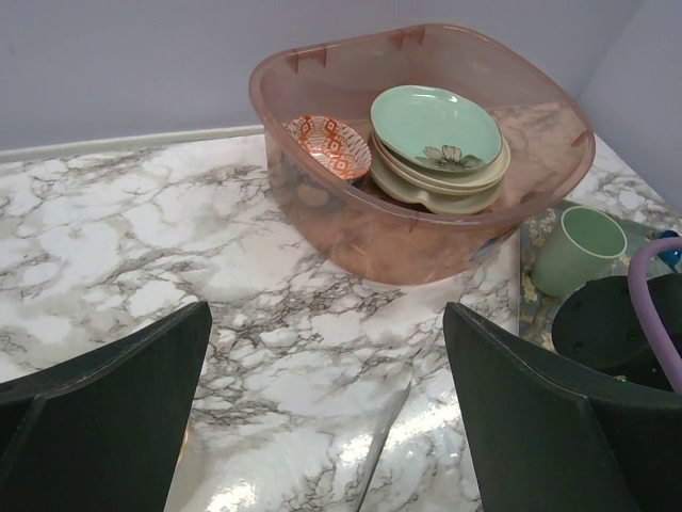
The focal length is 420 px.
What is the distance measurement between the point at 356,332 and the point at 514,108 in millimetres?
434

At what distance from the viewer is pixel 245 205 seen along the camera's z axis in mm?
560

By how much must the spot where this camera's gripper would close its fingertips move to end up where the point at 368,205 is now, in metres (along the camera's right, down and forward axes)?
(0.028, -0.069, 0.229)

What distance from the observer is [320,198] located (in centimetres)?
43.4

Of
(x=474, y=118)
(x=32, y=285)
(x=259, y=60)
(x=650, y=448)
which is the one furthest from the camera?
(x=474, y=118)

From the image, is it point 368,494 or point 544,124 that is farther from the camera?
point 544,124

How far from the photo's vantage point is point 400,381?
454mm

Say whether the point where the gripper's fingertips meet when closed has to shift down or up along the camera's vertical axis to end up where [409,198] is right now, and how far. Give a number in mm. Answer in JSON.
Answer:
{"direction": "up", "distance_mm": 103}

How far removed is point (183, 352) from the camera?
127 mm

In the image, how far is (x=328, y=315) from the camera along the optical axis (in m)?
0.486

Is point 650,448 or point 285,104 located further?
point 285,104

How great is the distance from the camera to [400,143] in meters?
0.575

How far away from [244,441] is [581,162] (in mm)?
470

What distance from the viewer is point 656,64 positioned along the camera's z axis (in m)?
0.743

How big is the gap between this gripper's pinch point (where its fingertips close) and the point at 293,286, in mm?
355

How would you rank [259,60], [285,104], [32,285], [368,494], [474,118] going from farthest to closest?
[474,118], [259,60], [285,104], [32,285], [368,494]

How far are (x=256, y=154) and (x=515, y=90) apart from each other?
403 millimetres

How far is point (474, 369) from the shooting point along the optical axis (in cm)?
11.7

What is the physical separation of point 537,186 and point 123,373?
23.27 inches

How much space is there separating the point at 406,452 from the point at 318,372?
0.119m

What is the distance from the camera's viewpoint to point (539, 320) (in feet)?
1.724

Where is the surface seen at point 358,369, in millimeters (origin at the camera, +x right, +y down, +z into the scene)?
(16, 118, 453)

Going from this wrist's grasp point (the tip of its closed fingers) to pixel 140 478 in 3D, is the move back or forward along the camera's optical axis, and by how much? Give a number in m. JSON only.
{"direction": "back", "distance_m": 0.049}

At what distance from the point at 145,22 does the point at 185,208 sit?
22.4 cm

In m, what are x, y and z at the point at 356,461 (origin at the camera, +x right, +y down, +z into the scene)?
(0.012, 0.192, 0.399)

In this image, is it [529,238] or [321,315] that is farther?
[529,238]

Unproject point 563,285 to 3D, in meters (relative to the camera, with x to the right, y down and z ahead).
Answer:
(0.276, 0.030, 0.521)
